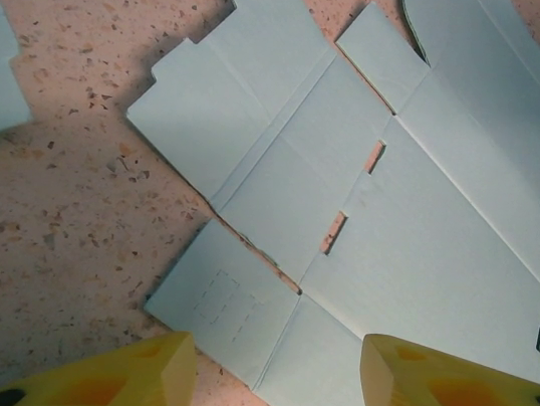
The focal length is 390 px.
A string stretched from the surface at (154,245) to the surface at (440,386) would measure nine centimetres.
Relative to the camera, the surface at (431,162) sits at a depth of twenty centimetres.
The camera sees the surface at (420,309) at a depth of seventeen centimetres.
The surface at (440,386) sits seven centimetres from the camera.
